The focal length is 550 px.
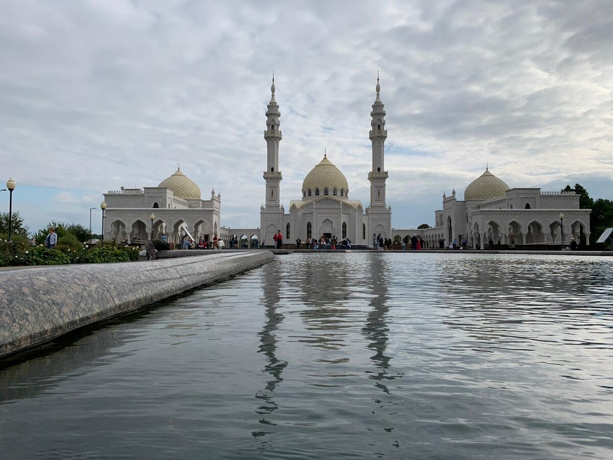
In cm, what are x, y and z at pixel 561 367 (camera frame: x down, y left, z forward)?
(88, -163, 348)

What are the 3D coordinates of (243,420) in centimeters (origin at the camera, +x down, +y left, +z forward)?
(86, 28, 245)

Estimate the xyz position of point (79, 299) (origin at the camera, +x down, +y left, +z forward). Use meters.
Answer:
(0.66, 2.16, 5.20)

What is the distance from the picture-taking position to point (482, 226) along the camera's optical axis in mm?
54219

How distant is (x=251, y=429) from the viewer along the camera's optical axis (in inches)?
92.7

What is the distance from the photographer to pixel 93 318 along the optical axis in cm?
534

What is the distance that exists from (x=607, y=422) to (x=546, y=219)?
5597 centimetres

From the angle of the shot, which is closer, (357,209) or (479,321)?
(479,321)

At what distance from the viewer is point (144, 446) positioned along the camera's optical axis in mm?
2158

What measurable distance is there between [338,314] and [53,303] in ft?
9.11

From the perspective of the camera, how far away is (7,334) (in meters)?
3.92

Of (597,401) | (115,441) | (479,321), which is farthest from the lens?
(479,321)

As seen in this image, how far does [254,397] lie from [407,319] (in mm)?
2903

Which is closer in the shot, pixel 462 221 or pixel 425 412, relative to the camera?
pixel 425 412

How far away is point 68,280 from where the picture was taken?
17.2ft

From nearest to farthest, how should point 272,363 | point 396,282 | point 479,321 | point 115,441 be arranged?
1. point 115,441
2. point 272,363
3. point 479,321
4. point 396,282

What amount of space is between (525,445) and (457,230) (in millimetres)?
64964

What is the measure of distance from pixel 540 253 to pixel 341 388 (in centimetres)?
3069

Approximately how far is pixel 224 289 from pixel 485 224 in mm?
49233

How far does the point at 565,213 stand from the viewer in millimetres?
53938

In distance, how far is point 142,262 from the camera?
7.91m

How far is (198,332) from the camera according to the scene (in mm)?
4691

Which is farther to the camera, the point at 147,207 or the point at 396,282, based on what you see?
the point at 147,207
